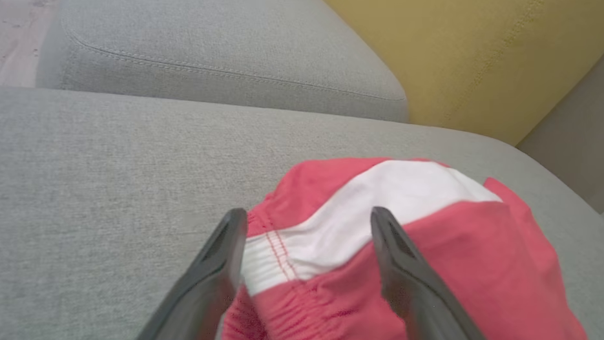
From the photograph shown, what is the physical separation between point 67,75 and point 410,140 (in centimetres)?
38.6

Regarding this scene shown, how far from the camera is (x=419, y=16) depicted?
636 mm

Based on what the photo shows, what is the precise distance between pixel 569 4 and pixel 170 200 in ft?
2.076

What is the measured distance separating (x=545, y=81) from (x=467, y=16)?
0.648 feet

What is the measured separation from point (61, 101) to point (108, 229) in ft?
0.380

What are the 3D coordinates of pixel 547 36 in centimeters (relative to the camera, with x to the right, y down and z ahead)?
(39.6, -21.6, 50.3)

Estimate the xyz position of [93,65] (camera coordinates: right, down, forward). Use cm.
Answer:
(-22.9, -11.5, 35.4)

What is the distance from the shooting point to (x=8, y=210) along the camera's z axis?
134mm

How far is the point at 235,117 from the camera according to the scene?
0.870ft

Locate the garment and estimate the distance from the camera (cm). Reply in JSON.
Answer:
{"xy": [442, 256], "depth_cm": 10.9}

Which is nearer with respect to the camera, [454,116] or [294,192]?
[294,192]

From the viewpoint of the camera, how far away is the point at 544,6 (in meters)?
0.476

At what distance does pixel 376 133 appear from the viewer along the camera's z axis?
0.330 m

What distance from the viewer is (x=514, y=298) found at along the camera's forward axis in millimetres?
99

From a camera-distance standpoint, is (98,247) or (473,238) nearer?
(473,238)

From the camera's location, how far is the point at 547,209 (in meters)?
0.339

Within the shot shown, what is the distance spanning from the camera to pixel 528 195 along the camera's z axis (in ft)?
1.132

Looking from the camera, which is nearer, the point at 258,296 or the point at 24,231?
the point at 258,296
